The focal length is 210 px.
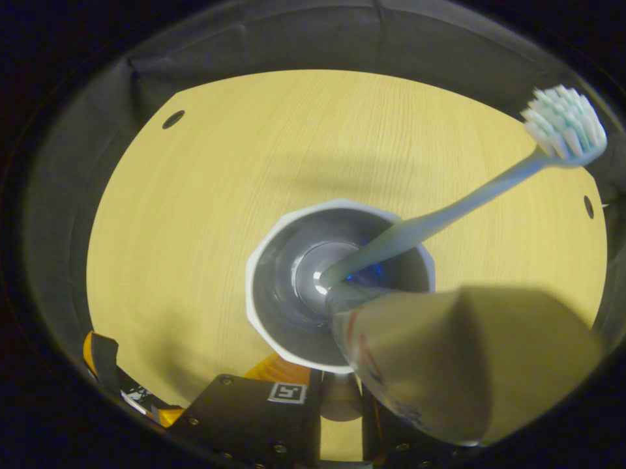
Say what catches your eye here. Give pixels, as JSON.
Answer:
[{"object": "toothpaste tube", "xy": [462, 358]}, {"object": "cup", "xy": [273, 286]}, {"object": "pale blue toothbrush", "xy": [443, 218]}]

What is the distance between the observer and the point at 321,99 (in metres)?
0.227

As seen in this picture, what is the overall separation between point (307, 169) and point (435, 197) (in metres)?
0.134

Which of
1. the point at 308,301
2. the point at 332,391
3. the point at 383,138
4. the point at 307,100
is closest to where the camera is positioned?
the point at 332,391

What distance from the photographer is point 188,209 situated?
0.702 feet

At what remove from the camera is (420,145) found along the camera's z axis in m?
0.193

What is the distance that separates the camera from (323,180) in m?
0.199

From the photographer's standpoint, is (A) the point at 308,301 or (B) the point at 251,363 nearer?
(A) the point at 308,301

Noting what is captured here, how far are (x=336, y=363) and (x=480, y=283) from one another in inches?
7.01

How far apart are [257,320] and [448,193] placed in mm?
210

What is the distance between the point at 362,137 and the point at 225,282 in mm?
225

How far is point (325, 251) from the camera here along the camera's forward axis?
15.4 centimetres

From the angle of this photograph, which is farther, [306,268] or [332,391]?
[306,268]

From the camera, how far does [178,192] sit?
0.728ft

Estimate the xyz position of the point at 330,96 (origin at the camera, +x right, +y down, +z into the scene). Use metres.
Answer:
(0.017, -0.219, 0.228)

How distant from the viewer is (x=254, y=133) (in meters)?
0.226

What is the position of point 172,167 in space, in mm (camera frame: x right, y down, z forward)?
(-208, -111, 236)

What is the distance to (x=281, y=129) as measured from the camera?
0.726 ft
